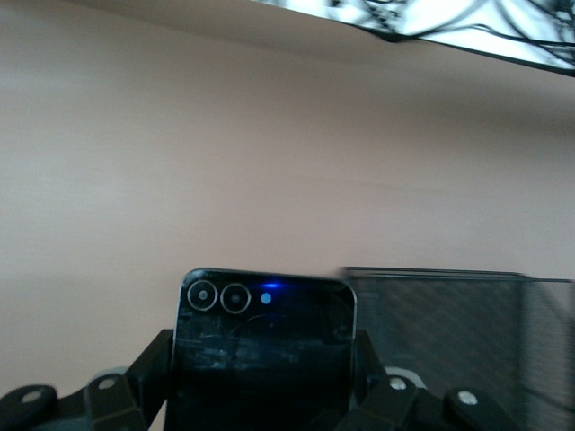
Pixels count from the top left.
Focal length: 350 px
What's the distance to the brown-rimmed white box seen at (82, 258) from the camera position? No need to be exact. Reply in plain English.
I'd need a view that shows the brown-rimmed white box, and this one doesn't.
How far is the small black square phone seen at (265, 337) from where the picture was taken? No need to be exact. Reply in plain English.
The small black square phone seen at (265, 337) appears at a camera distance of 0.14 meters.
